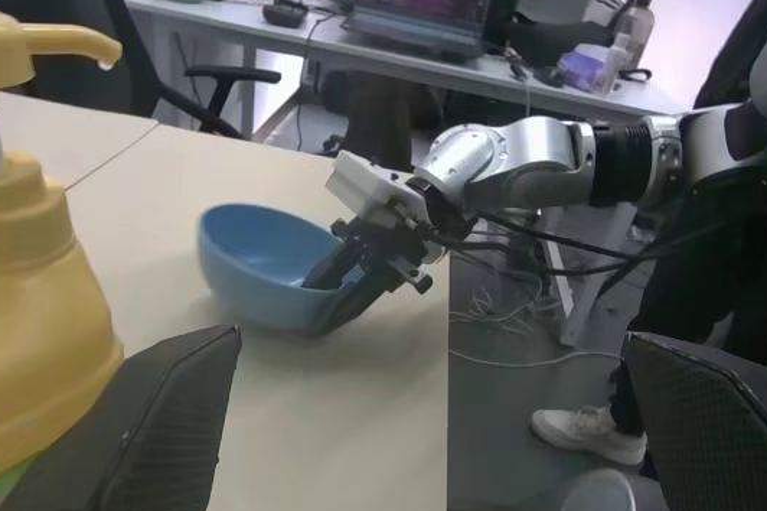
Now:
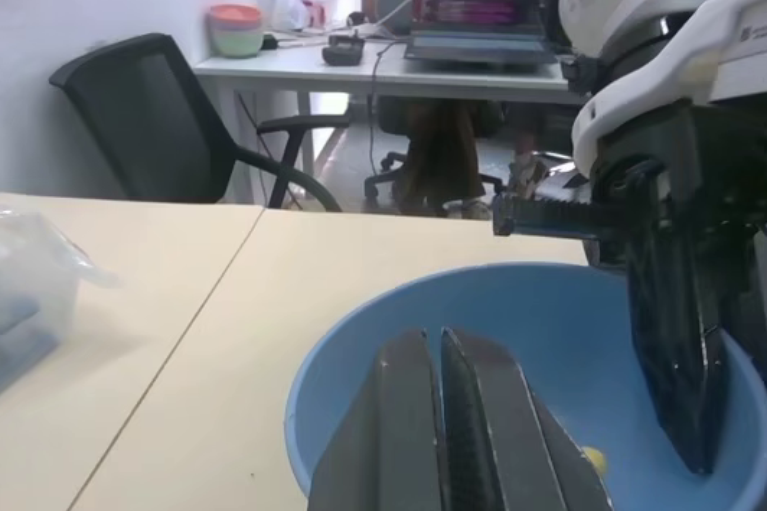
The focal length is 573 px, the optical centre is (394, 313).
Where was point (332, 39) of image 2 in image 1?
[276, 1]
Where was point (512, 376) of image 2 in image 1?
on the gripper
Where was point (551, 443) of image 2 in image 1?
on the gripper
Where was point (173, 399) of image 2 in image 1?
hidden
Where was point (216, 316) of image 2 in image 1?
[83, 198]
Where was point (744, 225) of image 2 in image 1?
moved
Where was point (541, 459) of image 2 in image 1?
on the gripper
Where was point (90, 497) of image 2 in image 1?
out of view
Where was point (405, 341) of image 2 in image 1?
on the gripper
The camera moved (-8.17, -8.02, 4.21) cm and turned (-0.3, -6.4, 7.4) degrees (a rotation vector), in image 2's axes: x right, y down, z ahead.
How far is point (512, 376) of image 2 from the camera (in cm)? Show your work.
In image 1: it moves with the camera, so can't triangulate
Depth by eye ≈ 7.6 cm
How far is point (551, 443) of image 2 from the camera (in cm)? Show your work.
In image 1: it moves with the camera, so can't triangulate
Depth by eye ≈ 6.7 cm
